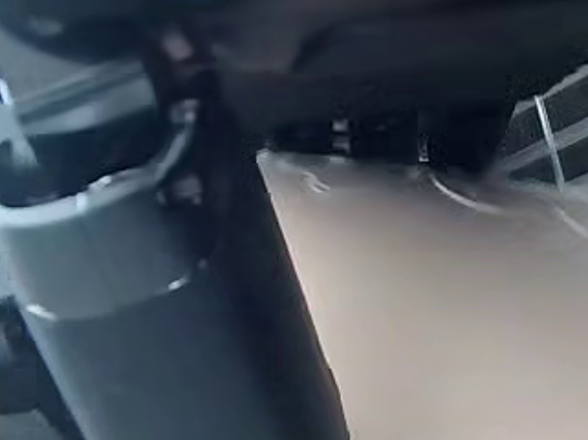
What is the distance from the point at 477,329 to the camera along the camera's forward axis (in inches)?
4.16

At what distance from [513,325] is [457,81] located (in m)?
0.054

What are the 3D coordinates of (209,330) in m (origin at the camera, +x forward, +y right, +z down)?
(0.063, -0.010, 0.013)

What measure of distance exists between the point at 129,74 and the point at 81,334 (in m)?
0.029

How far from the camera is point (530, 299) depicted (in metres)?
0.103

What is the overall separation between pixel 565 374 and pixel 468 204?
0.036m

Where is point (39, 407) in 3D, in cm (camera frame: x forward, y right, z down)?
(23.7, -11.5, 8.5)

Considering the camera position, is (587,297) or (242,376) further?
(587,297)

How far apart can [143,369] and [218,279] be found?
0.014 m

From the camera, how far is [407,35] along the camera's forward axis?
0.059m

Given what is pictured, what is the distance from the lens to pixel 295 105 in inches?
2.69

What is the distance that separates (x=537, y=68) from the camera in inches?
2.77

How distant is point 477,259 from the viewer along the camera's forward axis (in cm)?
10.7

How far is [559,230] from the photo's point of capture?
4.06 inches

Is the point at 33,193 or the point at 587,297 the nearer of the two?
the point at 33,193

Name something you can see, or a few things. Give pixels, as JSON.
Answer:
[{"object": "cup", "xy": [565, 411]}]

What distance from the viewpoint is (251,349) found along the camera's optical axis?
0.065m
